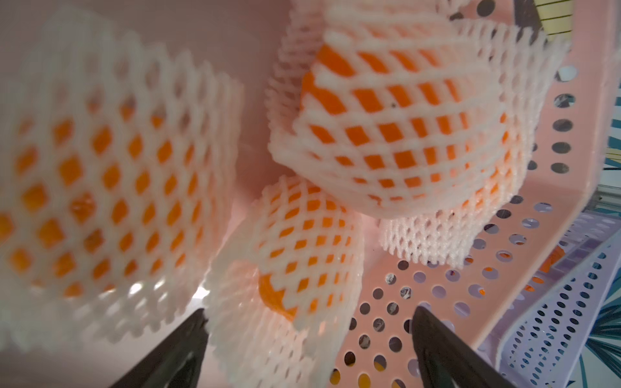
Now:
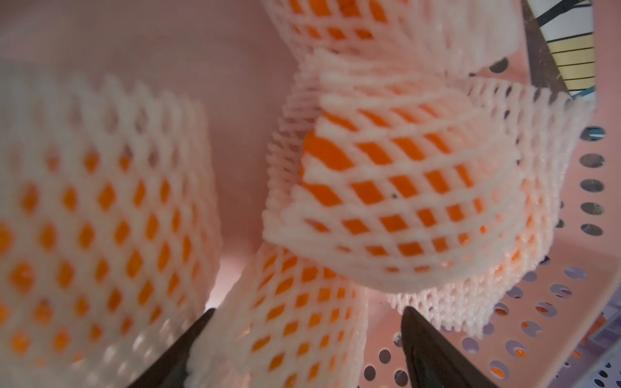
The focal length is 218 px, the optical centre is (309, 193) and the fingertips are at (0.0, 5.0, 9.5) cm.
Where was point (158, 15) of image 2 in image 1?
out of view
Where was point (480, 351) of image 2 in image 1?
[462, 280]
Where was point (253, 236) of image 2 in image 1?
[254, 186]
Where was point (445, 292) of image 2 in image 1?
[432, 227]
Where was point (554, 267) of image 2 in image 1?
[525, 205]
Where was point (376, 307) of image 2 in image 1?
[370, 253]
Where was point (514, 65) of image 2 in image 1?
[500, 6]
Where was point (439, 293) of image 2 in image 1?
[426, 229]
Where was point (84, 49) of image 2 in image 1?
out of view
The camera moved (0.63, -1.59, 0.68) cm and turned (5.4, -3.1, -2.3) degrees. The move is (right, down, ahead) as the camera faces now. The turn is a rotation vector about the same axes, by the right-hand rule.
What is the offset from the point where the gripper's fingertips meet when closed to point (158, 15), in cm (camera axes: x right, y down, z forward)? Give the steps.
Match in image 1: out of view, so can't triangulate
Estimated depth ≈ 8.7 cm
Right of the camera ≈ -6.0 cm
Down from the camera ≈ -6.6 cm
From the fingertips = (right, down, depth) − fingertips = (-6.0, -6.6, 8.7) − (0.0, 5.0, 9.5) = (-6.0, -11.6, -0.8) cm
Would closing now pinch that exact spot? no
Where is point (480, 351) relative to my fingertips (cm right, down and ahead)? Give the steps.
Match in image 1: (462, 280)
Lens distortion: small, but non-square pixels can throw off triangulation
Estimated depth ≈ 12.7 cm
Right of the camera ≈ 10.0 cm
Down from the camera ≈ 8.7 cm
From the fingertips = (right, down, depth) − fingertips = (10.0, 8.7, 12.7) − (0.0, 5.0, 9.5) = (10.0, 3.7, 3.2) cm
Would closing now pinch that exact spot? no
